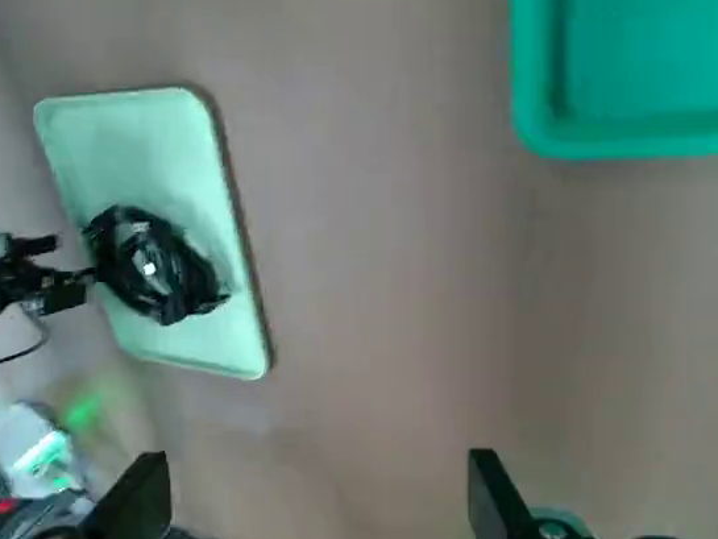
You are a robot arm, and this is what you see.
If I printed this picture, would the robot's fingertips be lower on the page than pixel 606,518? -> No.
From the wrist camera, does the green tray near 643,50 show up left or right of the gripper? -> Pretty sure it's right.
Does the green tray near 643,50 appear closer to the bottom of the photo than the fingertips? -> No.
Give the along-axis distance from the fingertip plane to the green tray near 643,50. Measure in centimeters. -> It's 23.1cm.
